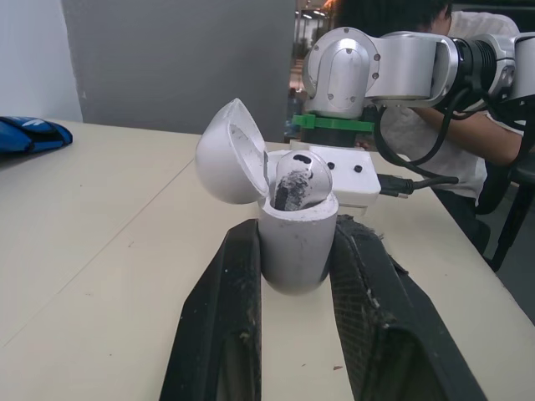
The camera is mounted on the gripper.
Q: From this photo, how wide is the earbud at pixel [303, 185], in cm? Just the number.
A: 1.4
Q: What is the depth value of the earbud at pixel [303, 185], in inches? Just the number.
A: 3.1
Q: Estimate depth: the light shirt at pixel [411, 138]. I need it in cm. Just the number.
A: 87.0
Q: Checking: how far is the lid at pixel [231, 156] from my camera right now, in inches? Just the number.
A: 3.0
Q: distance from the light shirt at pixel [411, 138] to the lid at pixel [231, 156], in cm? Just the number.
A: 89.9
